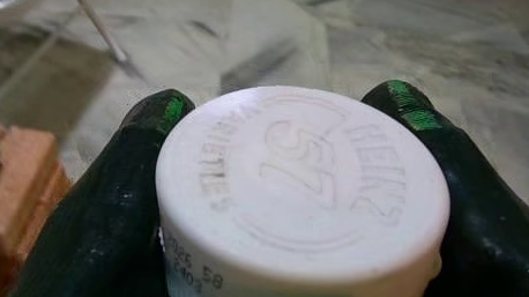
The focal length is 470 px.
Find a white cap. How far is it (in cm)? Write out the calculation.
Pixel: (304, 207)
Edge pixels: (162, 225), (445, 225)
Size in pixels = 445 - 162 = 283 px
Physical size ≈ 3.5 cm
Distance = focal length * physical size / size in pixels = 470 * 3.5 / 283 = 5.8 cm
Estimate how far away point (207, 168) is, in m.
0.062
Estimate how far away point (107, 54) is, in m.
1.261
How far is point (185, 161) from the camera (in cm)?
6.3
